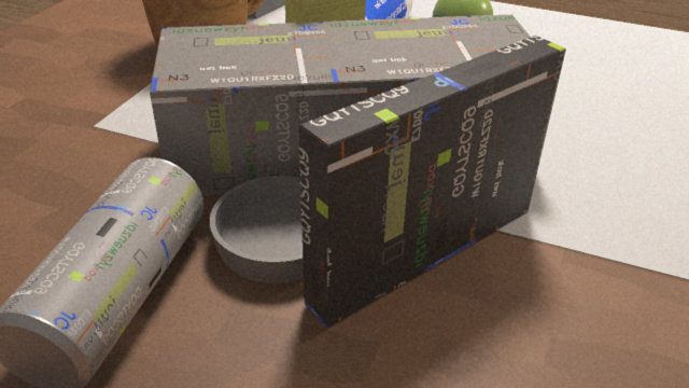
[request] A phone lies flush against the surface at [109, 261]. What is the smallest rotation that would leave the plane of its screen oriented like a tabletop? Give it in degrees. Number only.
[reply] 35
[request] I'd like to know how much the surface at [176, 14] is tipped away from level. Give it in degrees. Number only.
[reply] 86
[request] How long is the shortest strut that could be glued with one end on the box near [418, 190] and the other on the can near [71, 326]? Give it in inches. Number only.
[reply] 3
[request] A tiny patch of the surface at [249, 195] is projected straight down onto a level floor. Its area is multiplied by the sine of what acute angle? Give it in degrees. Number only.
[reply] 8
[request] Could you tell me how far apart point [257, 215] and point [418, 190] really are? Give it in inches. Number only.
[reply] 5
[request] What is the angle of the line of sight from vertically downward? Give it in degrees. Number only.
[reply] 52
